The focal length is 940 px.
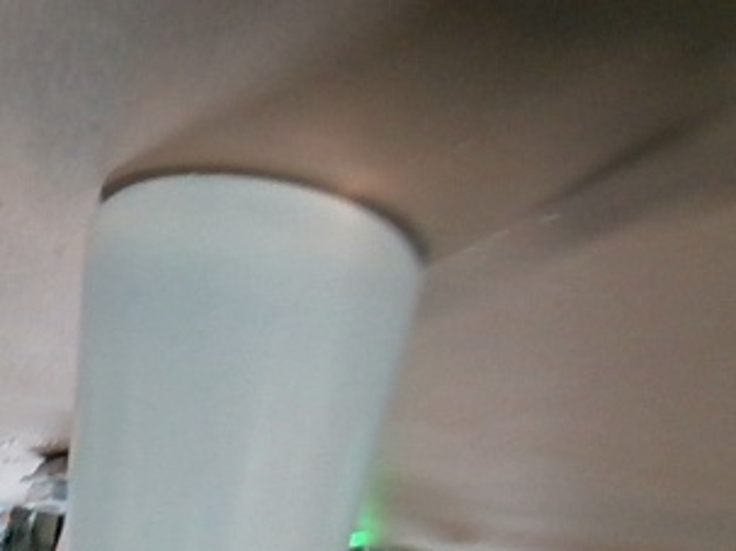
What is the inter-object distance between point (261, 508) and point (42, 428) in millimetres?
463

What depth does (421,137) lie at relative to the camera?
0.501ft

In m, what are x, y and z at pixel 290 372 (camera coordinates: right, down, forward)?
(-0.014, 0.018, 0.169)

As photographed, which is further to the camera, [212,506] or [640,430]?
[640,430]

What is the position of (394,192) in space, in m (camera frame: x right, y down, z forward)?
(0.004, -0.015, 0.172)

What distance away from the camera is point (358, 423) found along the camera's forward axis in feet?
0.59

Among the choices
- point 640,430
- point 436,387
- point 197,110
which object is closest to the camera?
point 197,110

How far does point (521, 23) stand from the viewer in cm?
12.2

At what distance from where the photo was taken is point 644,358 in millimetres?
254

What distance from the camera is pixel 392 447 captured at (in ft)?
1.49

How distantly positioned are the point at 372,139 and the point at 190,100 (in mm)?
30

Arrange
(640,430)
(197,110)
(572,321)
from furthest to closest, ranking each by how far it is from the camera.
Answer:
(640,430), (572,321), (197,110)

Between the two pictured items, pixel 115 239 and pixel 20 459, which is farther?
pixel 20 459

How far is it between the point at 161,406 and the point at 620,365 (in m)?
0.14

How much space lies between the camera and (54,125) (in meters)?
0.16

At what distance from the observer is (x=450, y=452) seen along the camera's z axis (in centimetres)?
43.9

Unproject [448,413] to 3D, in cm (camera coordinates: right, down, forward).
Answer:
(2.9, 5.2, 35.8)

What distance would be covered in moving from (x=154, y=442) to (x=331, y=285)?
43 millimetres

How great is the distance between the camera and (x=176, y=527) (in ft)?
0.53

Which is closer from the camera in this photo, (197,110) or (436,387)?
(197,110)

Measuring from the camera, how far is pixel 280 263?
0.17 meters

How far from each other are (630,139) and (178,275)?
0.08 metres

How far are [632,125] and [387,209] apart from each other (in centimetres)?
5.1
